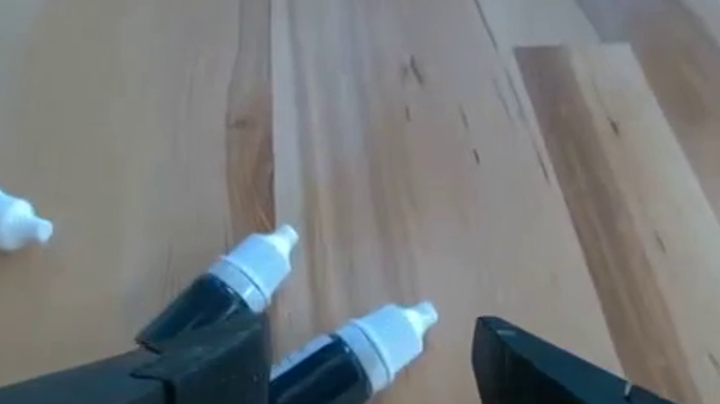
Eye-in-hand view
1. How much distance separates the camera from the spot at pixel 708,159? Roughly is fine.
0.19 meters
2. Now find how far the spot at pixel 708,159 is from the spot at pixel 488,367. Roughly is fine.
0.13 meters
3. How far apart are the spot at pixel 137,299 and the spot at pixel 406,205 in real space, point to point? Roughly is fine.
0.08 meters
4. how far is the spot at pixel 31,154 from the spot at pixel 292,118 in real life
Roughly is fine.
0.09 meters
